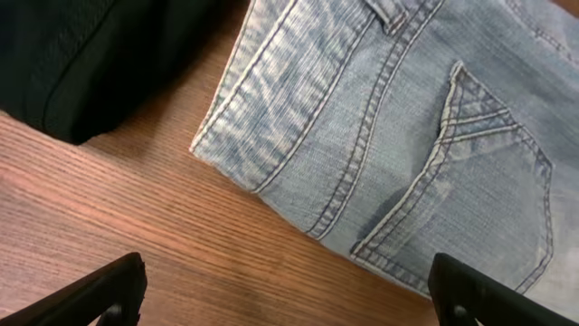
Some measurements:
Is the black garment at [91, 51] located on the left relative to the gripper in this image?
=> Yes
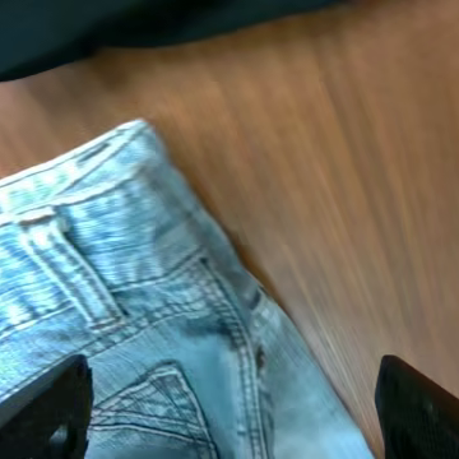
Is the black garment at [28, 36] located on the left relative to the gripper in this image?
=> Yes
